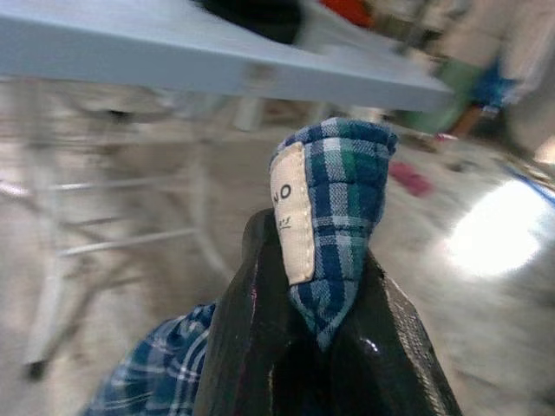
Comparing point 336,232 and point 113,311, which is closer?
point 336,232

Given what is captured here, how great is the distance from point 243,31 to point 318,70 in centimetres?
9.6

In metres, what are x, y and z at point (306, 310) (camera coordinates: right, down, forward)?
(0.005, 0.018, 0.060)

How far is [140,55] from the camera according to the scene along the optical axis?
0.283m

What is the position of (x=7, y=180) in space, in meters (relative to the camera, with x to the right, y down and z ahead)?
(-0.806, -0.080, 1.030)

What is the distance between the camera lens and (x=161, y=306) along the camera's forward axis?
0.910 meters

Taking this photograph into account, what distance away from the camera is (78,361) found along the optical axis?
0.761 metres

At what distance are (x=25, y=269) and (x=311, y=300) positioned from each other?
1022mm

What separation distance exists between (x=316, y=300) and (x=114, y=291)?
0.951 m

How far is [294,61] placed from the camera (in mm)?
375

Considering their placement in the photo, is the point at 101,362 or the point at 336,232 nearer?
the point at 336,232

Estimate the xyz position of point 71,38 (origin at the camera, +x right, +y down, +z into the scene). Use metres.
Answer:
(-0.151, -0.123, 0.252)

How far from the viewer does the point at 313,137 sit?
6.7 centimetres

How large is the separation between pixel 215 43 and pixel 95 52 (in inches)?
4.32

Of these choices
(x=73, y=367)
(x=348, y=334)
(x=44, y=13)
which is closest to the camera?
(x=348, y=334)

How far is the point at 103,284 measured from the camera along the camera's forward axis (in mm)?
887

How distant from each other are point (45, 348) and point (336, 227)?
916 millimetres

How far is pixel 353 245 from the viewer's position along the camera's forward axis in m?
0.061

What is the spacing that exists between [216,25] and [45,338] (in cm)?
74.4

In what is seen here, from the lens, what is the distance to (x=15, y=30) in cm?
23.3

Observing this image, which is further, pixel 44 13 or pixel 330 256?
pixel 44 13

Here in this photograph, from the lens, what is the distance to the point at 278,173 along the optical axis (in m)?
0.069

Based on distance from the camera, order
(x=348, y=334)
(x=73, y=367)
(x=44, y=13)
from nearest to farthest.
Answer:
(x=348, y=334) → (x=44, y=13) → (x=73, y=367)
